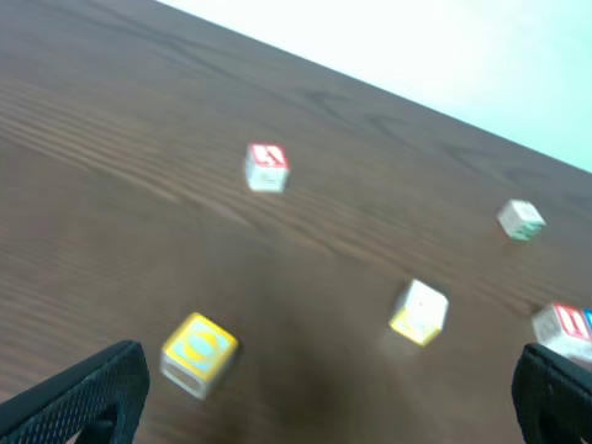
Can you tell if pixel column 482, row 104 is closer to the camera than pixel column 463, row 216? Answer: No
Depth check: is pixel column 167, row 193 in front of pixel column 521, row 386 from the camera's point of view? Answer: No
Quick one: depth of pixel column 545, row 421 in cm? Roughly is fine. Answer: 8
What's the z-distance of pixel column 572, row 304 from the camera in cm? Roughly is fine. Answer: 38
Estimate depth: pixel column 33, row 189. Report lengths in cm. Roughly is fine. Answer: 31
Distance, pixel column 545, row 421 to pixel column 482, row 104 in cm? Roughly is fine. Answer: 61
